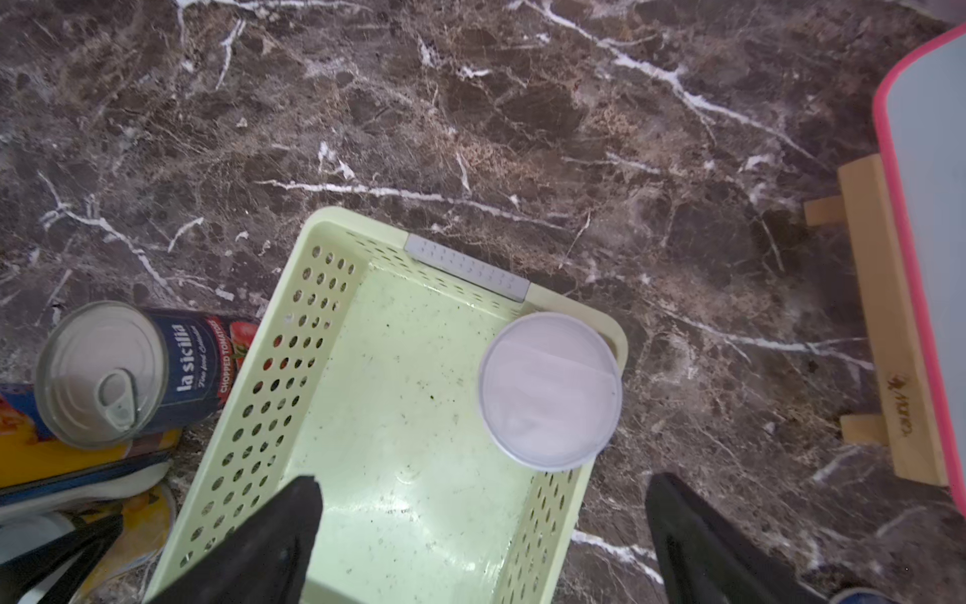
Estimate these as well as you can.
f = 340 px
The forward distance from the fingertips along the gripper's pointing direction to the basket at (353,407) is 15 cm.
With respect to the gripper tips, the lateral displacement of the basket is 10 cm to the left.
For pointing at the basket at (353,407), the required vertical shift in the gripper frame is down.
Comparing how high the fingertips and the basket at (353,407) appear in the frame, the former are lower.
